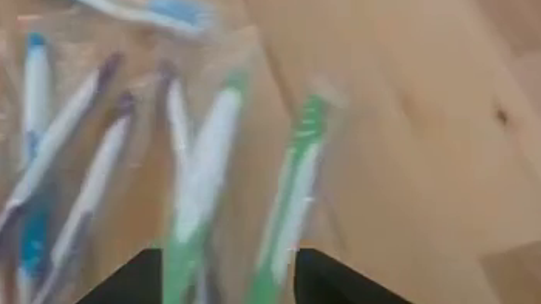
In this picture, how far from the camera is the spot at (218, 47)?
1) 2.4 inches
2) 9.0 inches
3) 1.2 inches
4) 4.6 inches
2
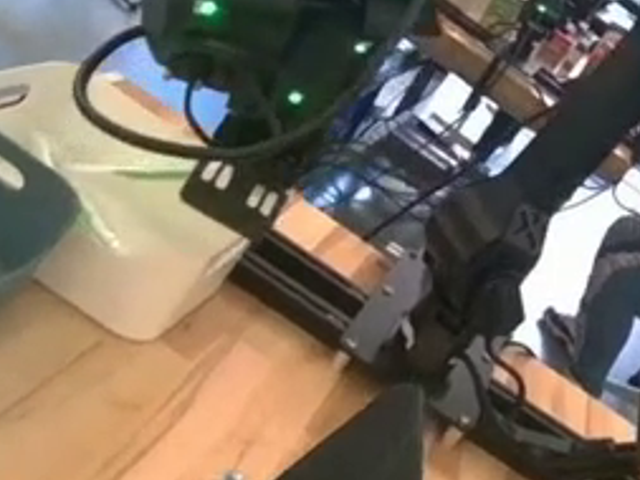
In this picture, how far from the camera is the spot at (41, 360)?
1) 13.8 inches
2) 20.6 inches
2
